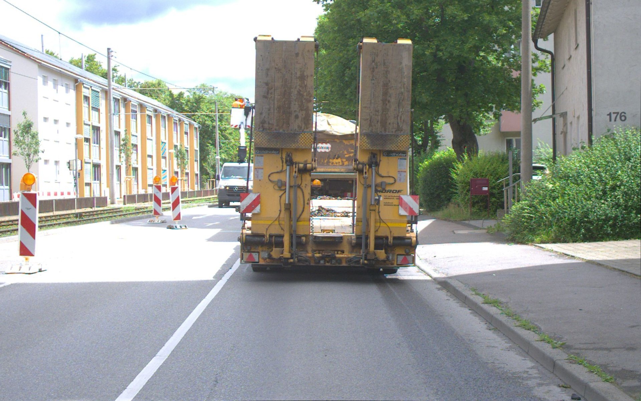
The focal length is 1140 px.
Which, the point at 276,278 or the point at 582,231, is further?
the point at 582,231

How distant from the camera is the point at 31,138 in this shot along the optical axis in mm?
58810

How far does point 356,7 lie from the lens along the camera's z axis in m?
37.4

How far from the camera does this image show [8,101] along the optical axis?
61.5m

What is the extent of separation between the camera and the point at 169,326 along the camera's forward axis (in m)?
11.8

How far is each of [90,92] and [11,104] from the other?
17231mm

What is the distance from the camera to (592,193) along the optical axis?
22.4 m

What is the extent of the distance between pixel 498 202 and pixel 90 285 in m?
20.6

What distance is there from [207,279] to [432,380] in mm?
8562

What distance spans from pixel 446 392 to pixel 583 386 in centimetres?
98

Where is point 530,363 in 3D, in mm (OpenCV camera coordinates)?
(1773, 1389, 9563)

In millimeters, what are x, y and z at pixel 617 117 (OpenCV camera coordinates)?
(6347, -1666, 24316)

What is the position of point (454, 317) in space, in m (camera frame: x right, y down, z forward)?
(1.50, 1.34, 12.67)

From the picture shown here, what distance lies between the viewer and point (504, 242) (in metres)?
23.6

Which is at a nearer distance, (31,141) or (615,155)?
(615,155)

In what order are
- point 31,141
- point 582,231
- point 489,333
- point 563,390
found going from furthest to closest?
1. point 31,141
2. point 582,231
3. point 489,333
4. point 563,390

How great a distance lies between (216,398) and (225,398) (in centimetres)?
9

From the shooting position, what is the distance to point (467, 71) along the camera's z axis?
40670 millimetres

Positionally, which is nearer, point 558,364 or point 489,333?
point 558,364

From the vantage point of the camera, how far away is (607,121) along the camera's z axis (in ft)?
80.0

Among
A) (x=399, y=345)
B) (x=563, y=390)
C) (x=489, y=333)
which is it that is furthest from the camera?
(x=489, y=333)

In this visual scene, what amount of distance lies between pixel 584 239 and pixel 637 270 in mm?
6206

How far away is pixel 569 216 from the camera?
22.3m
